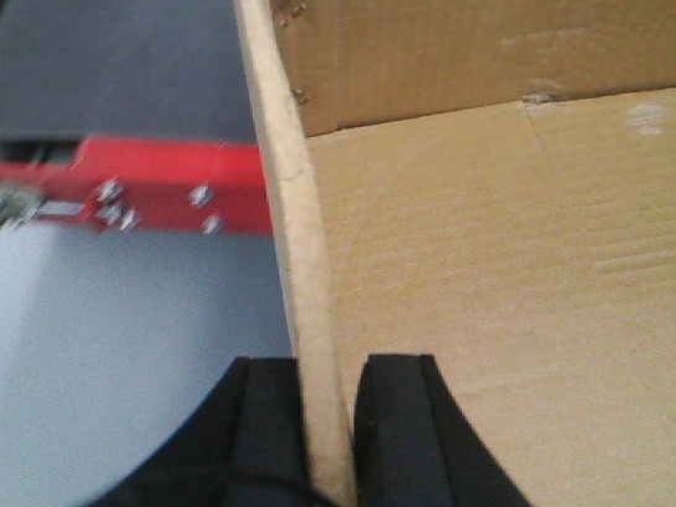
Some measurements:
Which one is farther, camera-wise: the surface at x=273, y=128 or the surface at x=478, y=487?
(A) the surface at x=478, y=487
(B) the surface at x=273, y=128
(B) the surface at x=273, y=128
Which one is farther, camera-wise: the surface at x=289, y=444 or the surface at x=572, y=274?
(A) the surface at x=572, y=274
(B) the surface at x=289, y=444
(A) the surface at x=572, y=274
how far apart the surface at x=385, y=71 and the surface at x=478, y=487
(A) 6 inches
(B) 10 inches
(B) 10 inches
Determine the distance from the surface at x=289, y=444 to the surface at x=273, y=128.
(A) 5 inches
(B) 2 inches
(B) 2 inches
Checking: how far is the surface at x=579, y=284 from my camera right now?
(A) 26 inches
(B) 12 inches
(B) 12 inches
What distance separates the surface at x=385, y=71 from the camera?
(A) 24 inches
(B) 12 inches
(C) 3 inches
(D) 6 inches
(B) 12 inches
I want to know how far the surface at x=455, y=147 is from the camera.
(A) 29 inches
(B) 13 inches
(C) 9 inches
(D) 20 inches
(B) 13 inches
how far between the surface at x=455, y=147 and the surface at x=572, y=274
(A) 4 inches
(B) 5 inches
(A) 4 inches
